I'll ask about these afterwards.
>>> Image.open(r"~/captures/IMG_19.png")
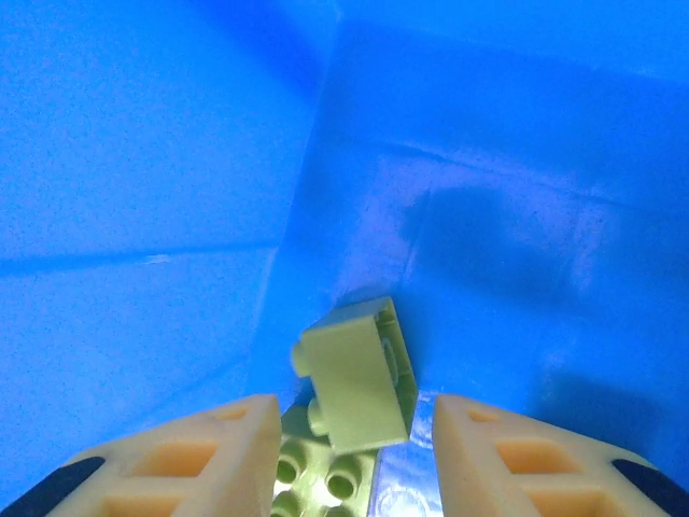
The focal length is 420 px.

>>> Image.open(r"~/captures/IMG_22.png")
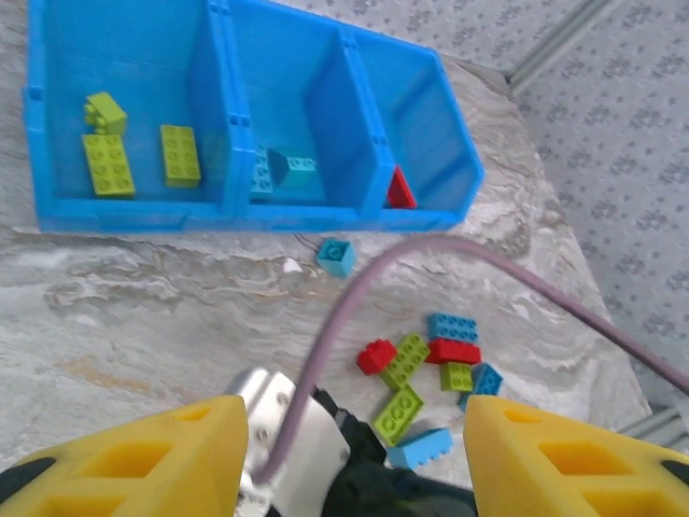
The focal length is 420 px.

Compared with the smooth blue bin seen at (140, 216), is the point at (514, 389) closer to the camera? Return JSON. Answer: {"estimate": false}
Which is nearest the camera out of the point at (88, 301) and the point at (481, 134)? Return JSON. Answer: {"estimate": "point at (88, 301)"}
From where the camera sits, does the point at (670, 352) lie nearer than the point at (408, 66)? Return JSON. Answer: {"estimate": false}
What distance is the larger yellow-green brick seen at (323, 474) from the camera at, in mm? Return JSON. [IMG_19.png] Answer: {"estimate_mm": 117}
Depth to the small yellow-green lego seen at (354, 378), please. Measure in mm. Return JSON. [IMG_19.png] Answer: {"estimate_mm": 101}
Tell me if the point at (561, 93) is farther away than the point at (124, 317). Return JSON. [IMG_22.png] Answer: {"estimate": true}
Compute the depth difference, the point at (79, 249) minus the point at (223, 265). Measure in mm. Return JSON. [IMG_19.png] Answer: {"estimate_mm": -41}
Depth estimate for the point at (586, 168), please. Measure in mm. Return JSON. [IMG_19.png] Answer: {"estimate_mm": 112}
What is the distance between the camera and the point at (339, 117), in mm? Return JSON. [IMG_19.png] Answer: {"estimate_mm": 126}
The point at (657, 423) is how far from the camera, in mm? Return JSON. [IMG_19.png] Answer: {"estimate_mm": 114}
